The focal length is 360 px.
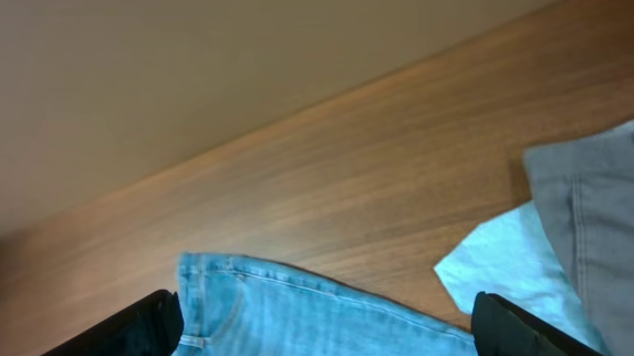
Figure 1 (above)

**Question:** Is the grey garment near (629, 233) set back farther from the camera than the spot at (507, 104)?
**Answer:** No

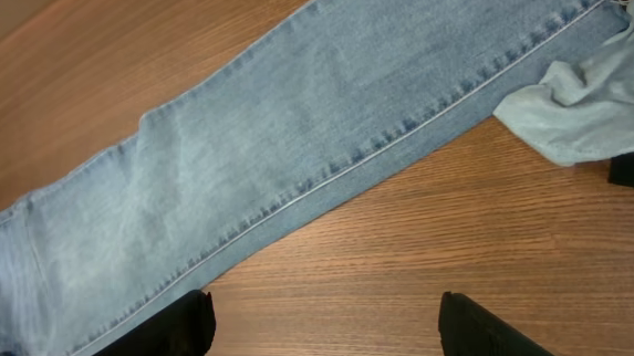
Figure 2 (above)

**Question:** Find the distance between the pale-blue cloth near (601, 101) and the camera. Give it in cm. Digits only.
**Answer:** 20.4

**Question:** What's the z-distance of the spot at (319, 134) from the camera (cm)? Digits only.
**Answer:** 29.7

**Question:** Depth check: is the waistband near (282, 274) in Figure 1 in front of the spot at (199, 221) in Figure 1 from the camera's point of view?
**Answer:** Yes

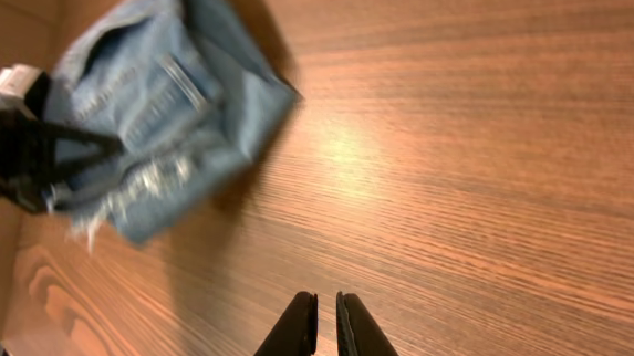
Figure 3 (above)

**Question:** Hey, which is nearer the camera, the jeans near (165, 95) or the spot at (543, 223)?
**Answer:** spot at (543, 223)

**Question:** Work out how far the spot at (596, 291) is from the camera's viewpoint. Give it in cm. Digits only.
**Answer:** 18.3

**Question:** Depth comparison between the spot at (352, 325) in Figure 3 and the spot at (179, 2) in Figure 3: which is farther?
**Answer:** spot at (179, 2) in Figure 3

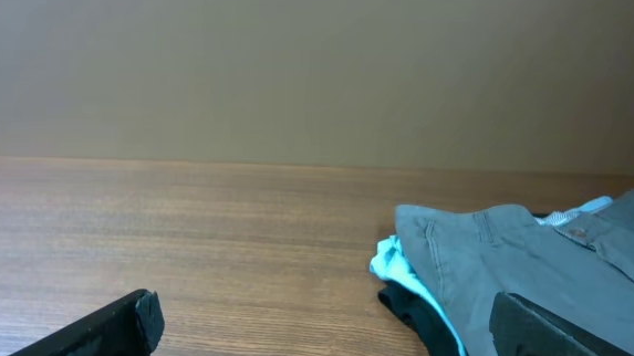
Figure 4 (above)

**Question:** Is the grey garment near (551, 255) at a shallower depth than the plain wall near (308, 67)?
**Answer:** Yes

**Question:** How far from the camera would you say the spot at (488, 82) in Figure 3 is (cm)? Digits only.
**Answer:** 22.7

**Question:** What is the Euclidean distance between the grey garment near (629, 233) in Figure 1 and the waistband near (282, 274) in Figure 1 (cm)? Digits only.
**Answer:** 36.8

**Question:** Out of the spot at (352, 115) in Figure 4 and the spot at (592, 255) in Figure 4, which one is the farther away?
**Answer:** spot at (352, 115) in Figure 4

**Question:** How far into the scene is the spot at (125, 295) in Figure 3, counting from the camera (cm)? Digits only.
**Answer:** 47.1

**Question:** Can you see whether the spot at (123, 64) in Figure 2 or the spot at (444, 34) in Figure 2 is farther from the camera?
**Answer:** spot at (123, 64) in Figure 2

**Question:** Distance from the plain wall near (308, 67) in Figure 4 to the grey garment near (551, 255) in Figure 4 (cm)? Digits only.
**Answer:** 40.9

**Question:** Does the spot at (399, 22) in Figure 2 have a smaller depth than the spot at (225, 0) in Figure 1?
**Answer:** Yes

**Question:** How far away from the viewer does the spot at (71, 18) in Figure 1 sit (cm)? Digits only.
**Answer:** 36.5

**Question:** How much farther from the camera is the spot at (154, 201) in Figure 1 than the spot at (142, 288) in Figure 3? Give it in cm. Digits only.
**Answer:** 20.0

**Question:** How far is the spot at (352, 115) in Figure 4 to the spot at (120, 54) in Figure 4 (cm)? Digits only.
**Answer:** 38.5

